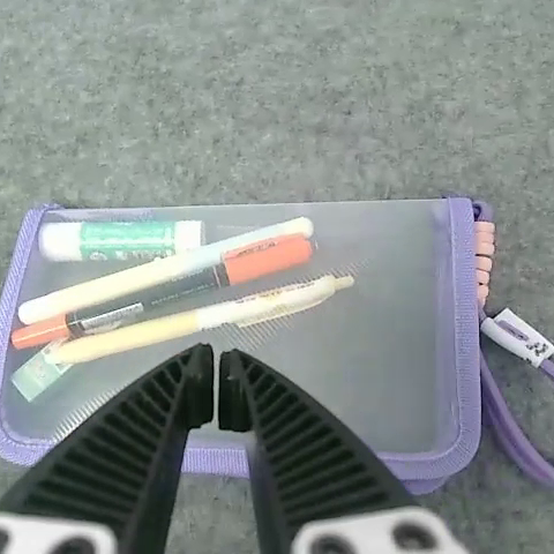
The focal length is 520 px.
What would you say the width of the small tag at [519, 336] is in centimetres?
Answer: 1.6
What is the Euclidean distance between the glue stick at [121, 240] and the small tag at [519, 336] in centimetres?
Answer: 19.2
